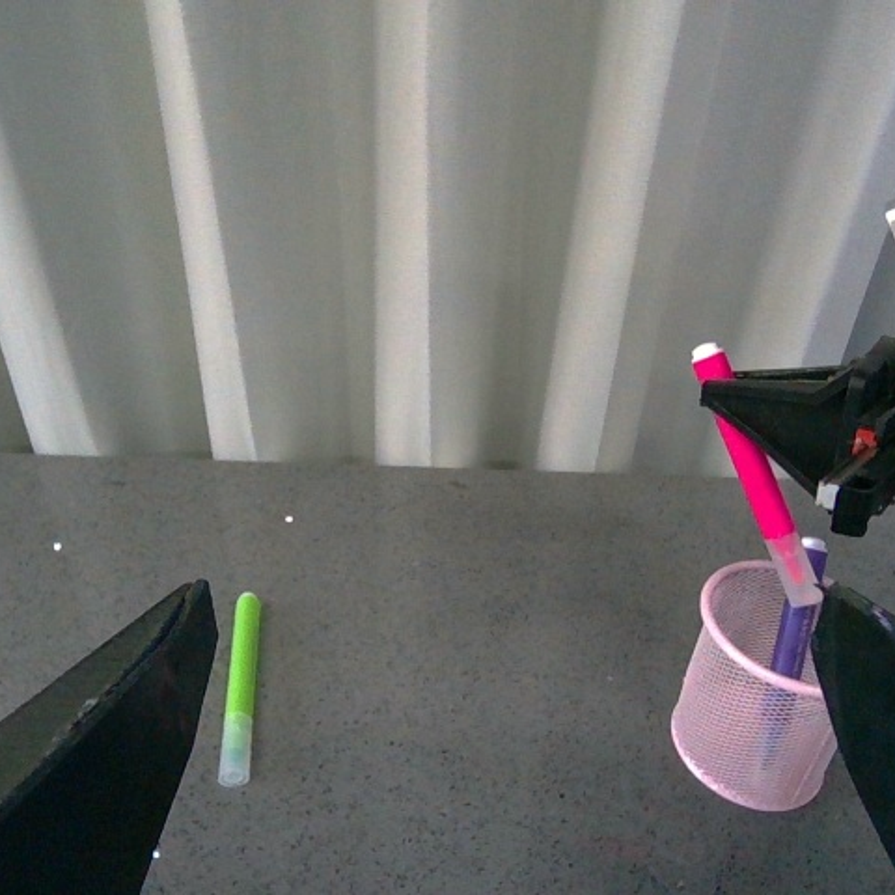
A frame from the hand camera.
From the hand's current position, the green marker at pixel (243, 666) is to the left.
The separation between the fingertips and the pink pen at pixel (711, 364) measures 9.5 in.
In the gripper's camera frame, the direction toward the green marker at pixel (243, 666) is down.
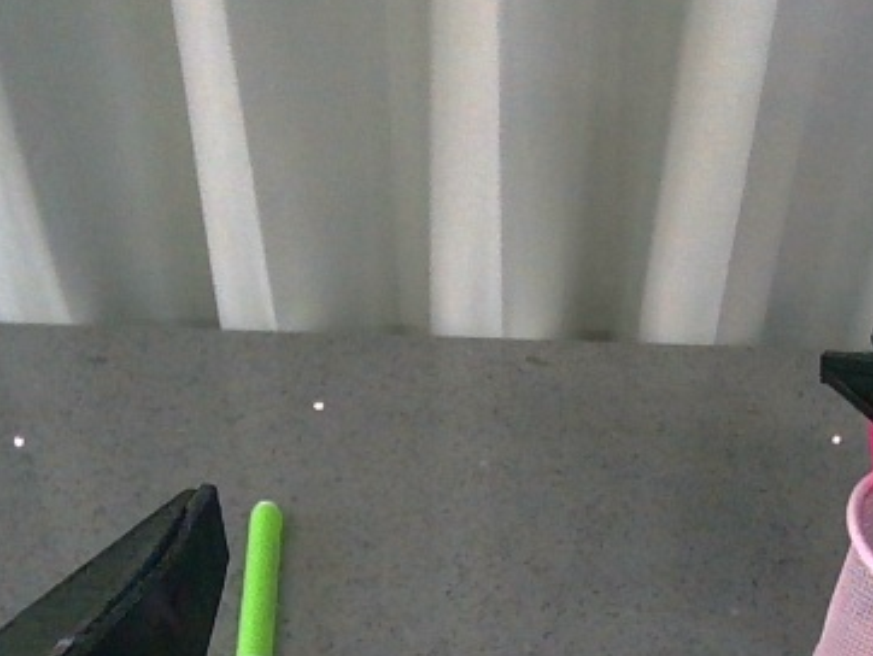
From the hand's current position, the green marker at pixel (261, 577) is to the left.
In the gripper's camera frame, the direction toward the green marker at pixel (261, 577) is down.
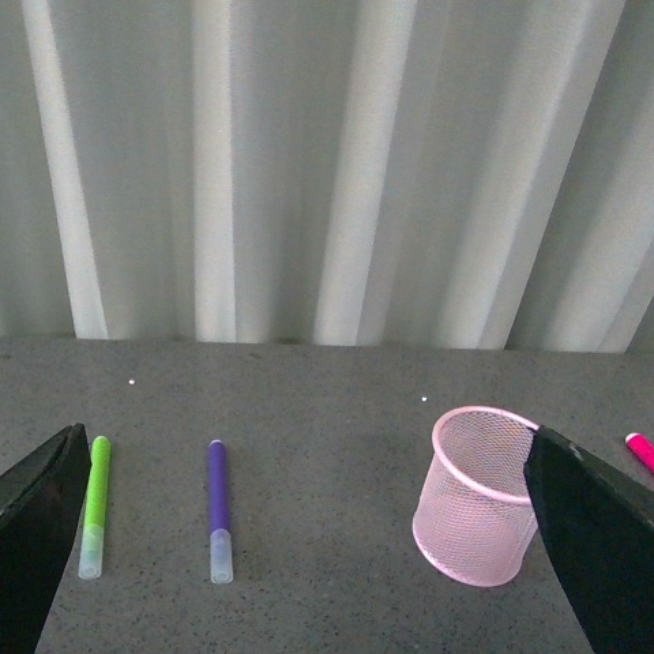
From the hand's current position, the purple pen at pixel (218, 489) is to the left.
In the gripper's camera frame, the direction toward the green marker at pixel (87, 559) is down.
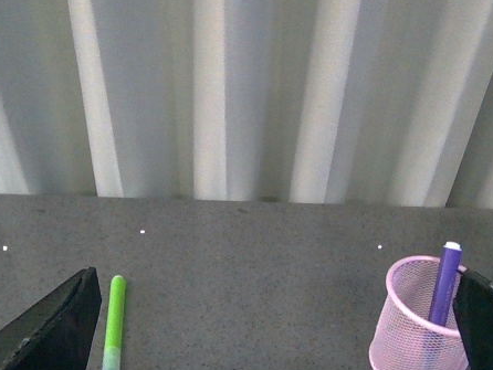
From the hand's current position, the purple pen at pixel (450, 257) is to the right.
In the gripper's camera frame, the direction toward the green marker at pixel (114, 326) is down.
